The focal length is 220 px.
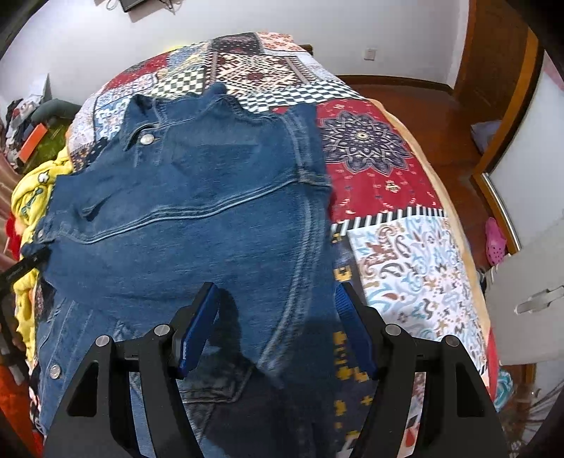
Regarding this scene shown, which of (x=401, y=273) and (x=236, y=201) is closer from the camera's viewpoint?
(x=401, y=273)

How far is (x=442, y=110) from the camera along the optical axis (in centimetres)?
103.7

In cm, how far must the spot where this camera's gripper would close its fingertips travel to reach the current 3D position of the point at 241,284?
2.7

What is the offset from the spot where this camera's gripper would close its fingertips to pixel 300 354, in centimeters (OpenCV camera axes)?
(1.4, 3.5, -1.7)

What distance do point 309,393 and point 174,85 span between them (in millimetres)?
542

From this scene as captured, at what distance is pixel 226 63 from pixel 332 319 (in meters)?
0.552

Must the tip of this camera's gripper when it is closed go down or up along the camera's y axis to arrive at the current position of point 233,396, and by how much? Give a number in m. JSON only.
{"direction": "down", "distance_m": 0.056}

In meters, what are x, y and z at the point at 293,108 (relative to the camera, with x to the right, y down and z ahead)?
(0.017, -0.123, 0.190)

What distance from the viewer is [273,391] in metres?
0.099

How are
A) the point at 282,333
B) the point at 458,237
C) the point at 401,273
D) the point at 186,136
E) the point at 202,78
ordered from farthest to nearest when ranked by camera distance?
1. the point at 202,78
2. the point at 186,136
3. the point at 458,237
4. the point at 401,273
5. the point at 282,333

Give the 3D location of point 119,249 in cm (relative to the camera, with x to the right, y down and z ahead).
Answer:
(-15.9, 1.7, 17.9)

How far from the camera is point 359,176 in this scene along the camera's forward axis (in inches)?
7.37

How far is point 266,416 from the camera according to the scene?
90 mm

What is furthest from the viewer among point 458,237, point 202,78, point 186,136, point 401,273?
point 202,78

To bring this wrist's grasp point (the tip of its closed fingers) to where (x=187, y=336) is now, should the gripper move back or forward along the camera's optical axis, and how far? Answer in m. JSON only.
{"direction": "back", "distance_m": 0.059}

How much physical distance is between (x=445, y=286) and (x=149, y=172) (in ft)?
1.085

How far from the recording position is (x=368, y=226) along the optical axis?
161 millimetres

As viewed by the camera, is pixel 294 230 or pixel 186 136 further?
pixel 186 136

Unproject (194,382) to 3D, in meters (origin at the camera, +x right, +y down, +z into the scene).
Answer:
(-0.048, 0.088, 0.099)

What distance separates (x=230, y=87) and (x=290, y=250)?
38.9 centimetres

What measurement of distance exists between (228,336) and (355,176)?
0.169 meters

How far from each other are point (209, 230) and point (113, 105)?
1.957 ft

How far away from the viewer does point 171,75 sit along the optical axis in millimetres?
364

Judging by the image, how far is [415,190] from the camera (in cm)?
17.7

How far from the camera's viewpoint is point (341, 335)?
0.408 feet

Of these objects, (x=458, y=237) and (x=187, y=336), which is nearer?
(x=187, y=336)

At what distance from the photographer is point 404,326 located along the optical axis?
0.122m
